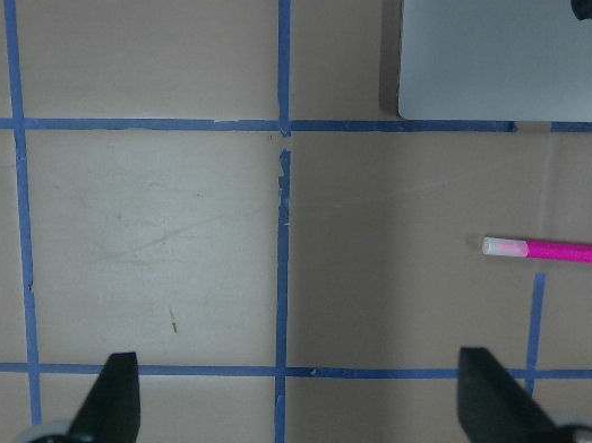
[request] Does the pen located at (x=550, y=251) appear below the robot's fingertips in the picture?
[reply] no
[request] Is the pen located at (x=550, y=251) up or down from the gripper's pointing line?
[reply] down
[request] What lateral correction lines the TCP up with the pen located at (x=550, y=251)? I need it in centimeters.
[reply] right: 25
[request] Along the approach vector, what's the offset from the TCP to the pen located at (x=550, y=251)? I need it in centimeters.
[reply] 31
